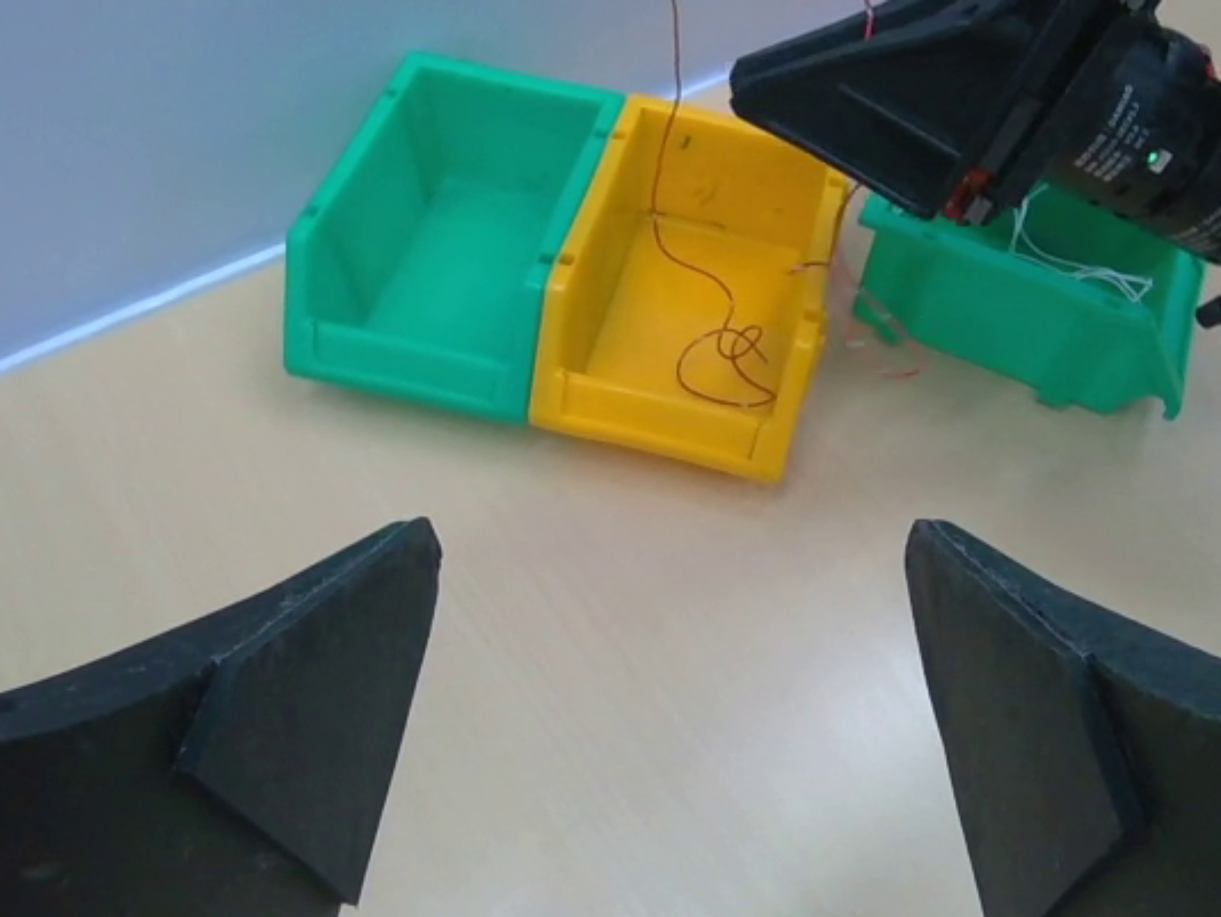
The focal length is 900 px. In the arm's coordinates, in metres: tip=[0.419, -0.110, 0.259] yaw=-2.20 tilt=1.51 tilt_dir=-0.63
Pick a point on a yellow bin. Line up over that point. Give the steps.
Yellow bin: pixel (748, 204)
Going straight down, the gripper lands at: (669, 844)
Gap right in the image: about 0.036 m
Gap up in the image: about 0.322 m
Image right, in the arm's axes = (cos(yaw), sin(yaw)) = (cos(-2.20), sin(-2.20)) = (-0.589, -0.808)
Image up, in the arm's axes = (-sin(yaw), cos(yaw)) = (0.808, -0.589)
Move = gap right * image right + gap up * image up = 0.036 * (-0.589, -0.808) + 0.322 * (0.808, -0.589) = (0.239, -0.219) m
Goal = tip + move = (0.419, -0.110) + (0.239, -0.219) = (0.658, -0.329) m
Distance to move = sqrt(0.239^2 + (-0.219)^2) = 0.324 m
Lined up before the move (within 0.02 m)? 0.324 >= 0.02, so no
